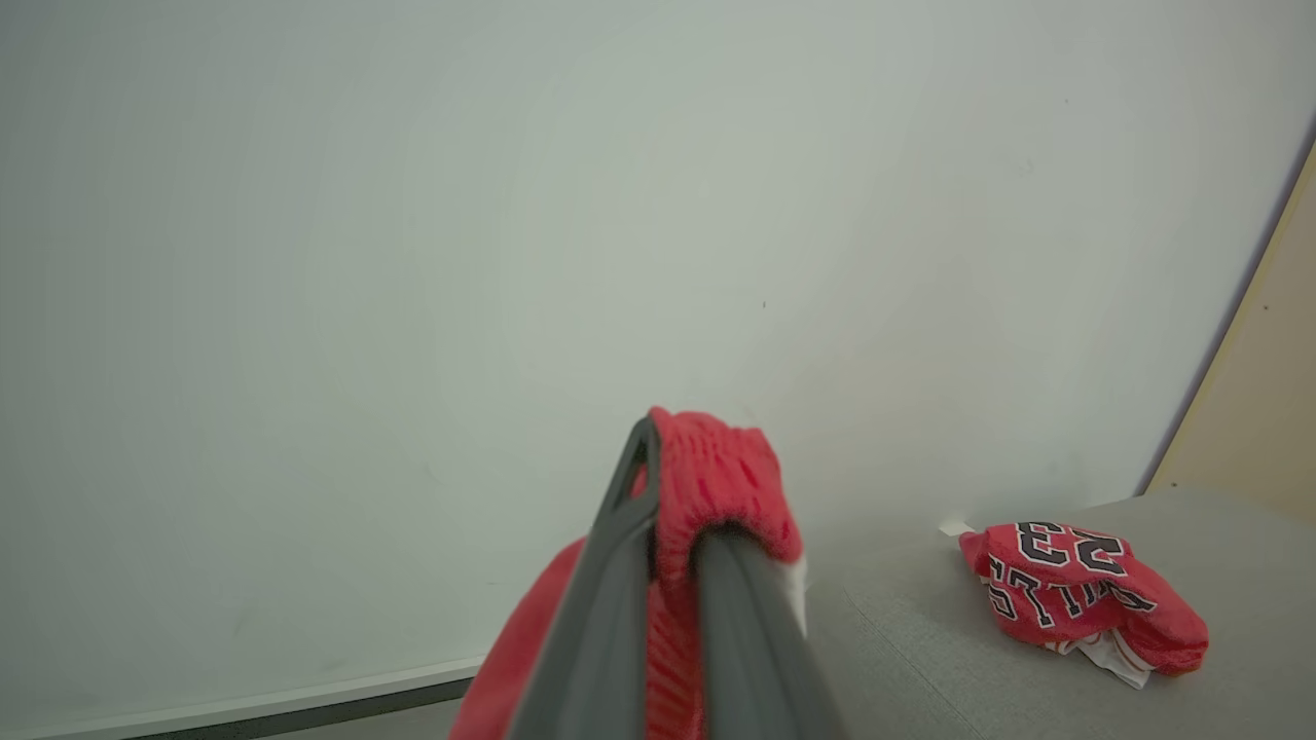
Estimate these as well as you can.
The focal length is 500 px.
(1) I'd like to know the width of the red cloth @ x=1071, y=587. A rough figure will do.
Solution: 103 millimeters
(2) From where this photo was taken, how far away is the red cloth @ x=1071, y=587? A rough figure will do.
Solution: 454 millimeters
